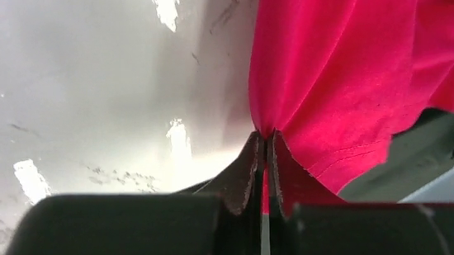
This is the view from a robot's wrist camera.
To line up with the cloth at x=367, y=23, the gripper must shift right.
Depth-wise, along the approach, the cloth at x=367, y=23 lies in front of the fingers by 60 millimeters.
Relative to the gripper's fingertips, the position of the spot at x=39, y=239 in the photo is lower.
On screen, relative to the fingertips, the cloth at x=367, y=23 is higher.
